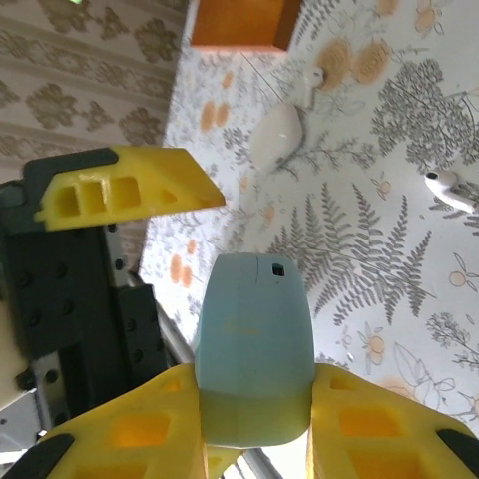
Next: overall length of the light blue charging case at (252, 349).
~46 mm.
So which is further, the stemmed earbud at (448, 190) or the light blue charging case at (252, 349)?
The stemmed earbud.
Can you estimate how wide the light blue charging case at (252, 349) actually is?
~26 mm.
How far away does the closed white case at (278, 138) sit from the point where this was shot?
~322 mm.
